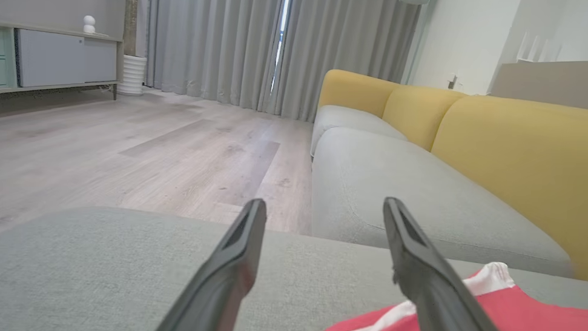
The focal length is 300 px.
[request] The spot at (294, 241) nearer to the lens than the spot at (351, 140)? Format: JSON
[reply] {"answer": true}
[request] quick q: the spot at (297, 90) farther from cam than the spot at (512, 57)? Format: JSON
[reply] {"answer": true}
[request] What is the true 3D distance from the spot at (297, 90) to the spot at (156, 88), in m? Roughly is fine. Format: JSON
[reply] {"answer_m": 1.6}
